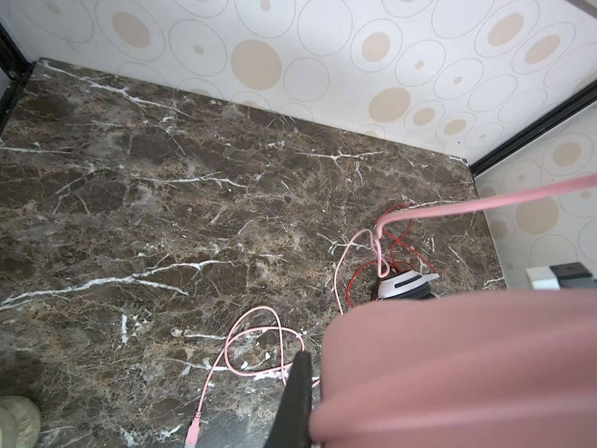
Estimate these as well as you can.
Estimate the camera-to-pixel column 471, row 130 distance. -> 27.4 inches
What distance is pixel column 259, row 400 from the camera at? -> 16.2 inches
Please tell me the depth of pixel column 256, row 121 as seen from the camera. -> 23.9 inches
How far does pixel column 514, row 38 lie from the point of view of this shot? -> 18.5 inches
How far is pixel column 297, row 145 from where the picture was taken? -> 24.3 inches
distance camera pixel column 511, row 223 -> 28.2 inches
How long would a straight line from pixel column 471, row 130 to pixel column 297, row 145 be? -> 20.4 inches
